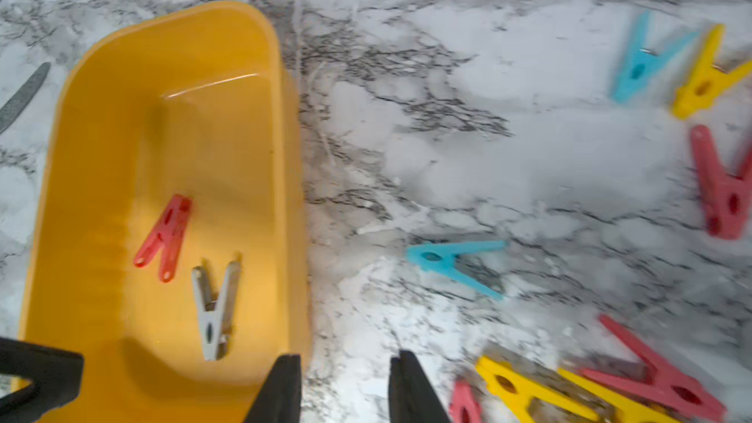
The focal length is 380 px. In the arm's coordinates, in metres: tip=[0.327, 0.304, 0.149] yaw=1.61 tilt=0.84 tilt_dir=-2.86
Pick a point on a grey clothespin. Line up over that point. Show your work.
Grey clothespin: pixel (213, 309)
Going straight down, the gripper lands at: (406, 340)
Offset right in the image: about -0.125 m
Offset up in the image: about 0.015 m
Image right, in the arm's axes = (cos(yaw), sin(yaw)) = (cos(1.61), sin(1.61)) = (-0.039, 0.999)
Image up, in the arm's axes = (-sin(yaw), cos(yaw)) = (-0.999, -0.039)
Move = offset right * image right + offset up * image up = -0.125 * (-0.039, 0.999) + 0.015 * (-0.999, -0.039) = (-0.010, -0.125) m
Target = tip + move = (0.327, 0.304) + (-0.010, -0.125) = (0.317, 0.179) m
Length of the move = sqrt((-0.010)^2 + (-0.125)^2) = 0.125 m
Lined up to begin with (within 0.02 m)? 0.125 >= 0.02, so no
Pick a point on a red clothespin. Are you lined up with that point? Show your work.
Red clothespin: pixel (671, 389)
Going straight down, the gripper lands at: (406, 340)
Offset right in the image: about 0.122 m
Offset up in the image: about -0.015 m
Image right, in the arm's axes = (cos(yaw), sin(yaw)) = (cos(1.61), sin(1.61)) = (-0.039, 0.999)
Image up, in the arm's axes = (-sin(yaw), cos(yaw)) = (-0.999, -0.039)
Move = offset right * image right + offset up * image up = 0.122 * (-0.039, 0.999) + (-0.015) * (-0.999, -0.039) = (0.010, 0.122) m
Target = tip + move = (0.327, 0.304) + (0.010, 0.122) = (0.337, 0.426) m
Length of the move = sqrt(0.010^2 + 0.122^2) = 0.122 m
Lined up (within 0.02 m)? 0.122 >= 0.02, so no
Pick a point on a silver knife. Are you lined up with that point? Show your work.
Silver knife: pixel (6, 114)
Going straight down, the gripper lands at: (406, 340)
Offset right in the image: about -0.376 m
Offset up in the image: about 0.178 m
Image right, in the arm's axes = (cos(yaw), sin(yaw)) = (cos(1.61), sin(1.61)) = (-0.039, 0.999)
Image up, in the arm's axes = (-sin(yaw), cos(yaw)) = (-0.999, -0.039)
Move = offset right * image right + offset up * image up = -0.376 * (-0.039, 0.999) + 0.178 * (-0.999, -0.039) = (-0.163, -0.383) m
Target = tip + move = (0.327, 0.304) + (-0.163, -0.383) = (0.164, -0.079) m
Length of the move = sqrt((-0.163)^2 + (-0.383)^2) = 0.416 m
Lined up (within 0.02 m)? 0.416 >= 0.02, so no
